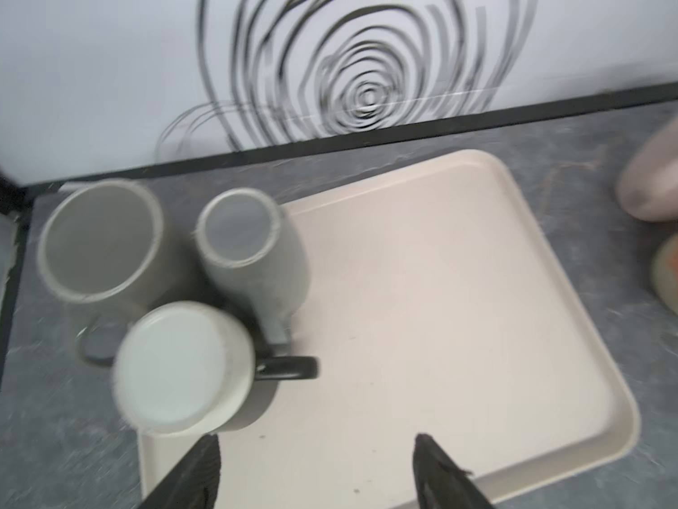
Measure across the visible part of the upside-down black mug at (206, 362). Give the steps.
True size ≈ 7.1 cm
Edges: (174, 302), (234, 415)
Size in pixels = √((234 − 174)² + (415 − 302)²) = 128 px
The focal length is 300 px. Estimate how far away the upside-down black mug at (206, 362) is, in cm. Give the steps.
Distance from the camera = focal length × true size / size in pixels = 300 × 7.1 / 128 = 16.6 cm
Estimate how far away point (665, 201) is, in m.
0.25
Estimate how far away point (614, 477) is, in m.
0.23
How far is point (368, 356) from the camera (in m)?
0.26
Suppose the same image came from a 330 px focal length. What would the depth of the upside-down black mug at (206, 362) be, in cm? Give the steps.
Distance from the camera = focal length × true size / size in pixels = 330 × 7.1 / 128 = 18.3 cm
